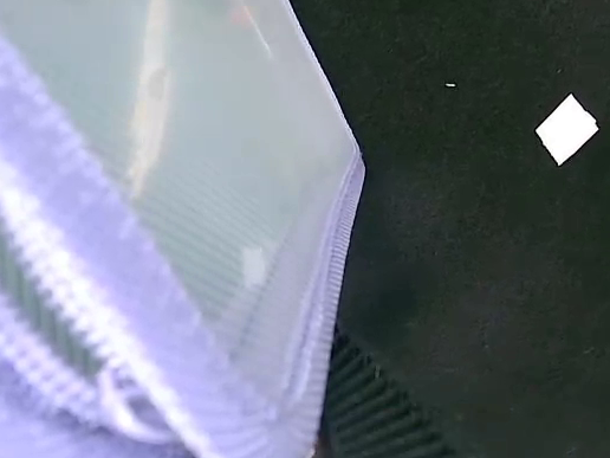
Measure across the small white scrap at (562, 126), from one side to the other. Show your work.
Real size ≈ 2.2 cm
Edge pixels: (550, 114), (582, 146)
Apparent size = √((582 - 550)² + (146 - 114)²) = 45 px
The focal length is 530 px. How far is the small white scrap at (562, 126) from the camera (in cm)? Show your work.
Distance from the camera = focal length × real size / apparent size = 530 × 2.2 / 45 = 25.9 cm
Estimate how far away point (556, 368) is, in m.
0.277
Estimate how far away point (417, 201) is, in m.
0.258
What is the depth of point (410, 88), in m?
0.246
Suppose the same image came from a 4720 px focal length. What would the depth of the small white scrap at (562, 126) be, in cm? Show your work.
Distance from the camera = focal length × real size / apparent size = 4720 × 2.2 / 45 = 230.8 cm
